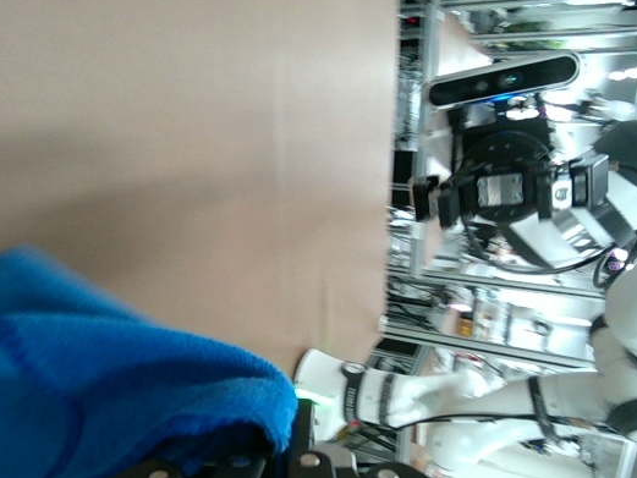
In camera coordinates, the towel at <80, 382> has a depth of 222 millimeters.
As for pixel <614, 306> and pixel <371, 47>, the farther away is pixel <371, 47>.
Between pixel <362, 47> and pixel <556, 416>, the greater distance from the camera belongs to pixel <362, 47>.
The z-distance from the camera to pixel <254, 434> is 144 millimeters.
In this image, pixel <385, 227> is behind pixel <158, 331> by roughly 1364 millimeters.
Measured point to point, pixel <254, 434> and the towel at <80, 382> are 123 millimeters apart.
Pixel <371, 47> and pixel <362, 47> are 71 millimeters apart.
